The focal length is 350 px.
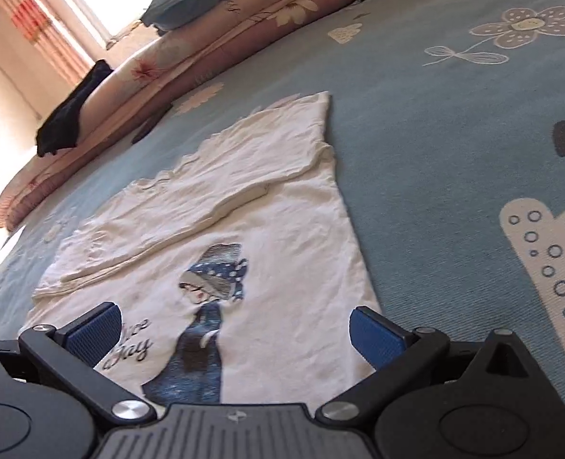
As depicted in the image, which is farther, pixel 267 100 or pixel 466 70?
pixel 267 100

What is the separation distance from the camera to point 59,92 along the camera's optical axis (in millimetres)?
2313

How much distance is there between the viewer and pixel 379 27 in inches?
21.07

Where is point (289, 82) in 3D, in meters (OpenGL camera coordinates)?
(0.016, 0.237, -0.541)

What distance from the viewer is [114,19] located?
220.0cm

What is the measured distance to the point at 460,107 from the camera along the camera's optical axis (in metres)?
0.27

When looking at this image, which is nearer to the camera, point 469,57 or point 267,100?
point 469,57

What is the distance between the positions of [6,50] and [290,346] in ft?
10.61

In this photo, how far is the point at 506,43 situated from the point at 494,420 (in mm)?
420

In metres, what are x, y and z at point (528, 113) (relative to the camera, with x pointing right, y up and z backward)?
(0.199, 0.089, -0.221)

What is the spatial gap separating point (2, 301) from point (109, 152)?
0.59 metres

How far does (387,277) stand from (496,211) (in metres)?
0.08

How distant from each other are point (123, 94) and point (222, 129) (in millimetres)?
640

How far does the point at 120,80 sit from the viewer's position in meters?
0.95

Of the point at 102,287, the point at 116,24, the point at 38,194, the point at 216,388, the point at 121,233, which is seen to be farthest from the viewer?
the point at 116,24

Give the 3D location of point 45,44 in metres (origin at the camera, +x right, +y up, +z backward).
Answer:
(-1.773, 1.446, -1.997)

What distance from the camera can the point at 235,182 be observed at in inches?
14.33

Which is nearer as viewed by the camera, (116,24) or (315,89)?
(315,89)

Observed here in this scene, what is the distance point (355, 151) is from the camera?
30.7cm

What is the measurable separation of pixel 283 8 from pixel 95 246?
81.3 cm

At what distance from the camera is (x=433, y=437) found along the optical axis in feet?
0.16

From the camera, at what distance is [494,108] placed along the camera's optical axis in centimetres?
24.8

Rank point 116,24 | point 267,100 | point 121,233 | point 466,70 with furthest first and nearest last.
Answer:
point 116,24
point 267,100
point 121,233
point 466,70
